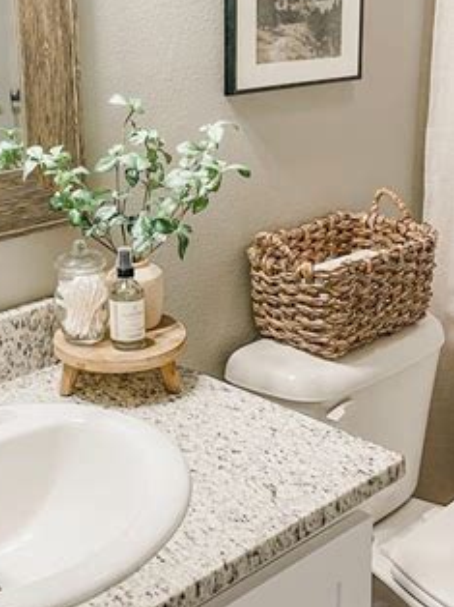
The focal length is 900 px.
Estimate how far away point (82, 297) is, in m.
1.266
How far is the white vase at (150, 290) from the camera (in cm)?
130.5
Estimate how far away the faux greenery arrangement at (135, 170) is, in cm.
130.2
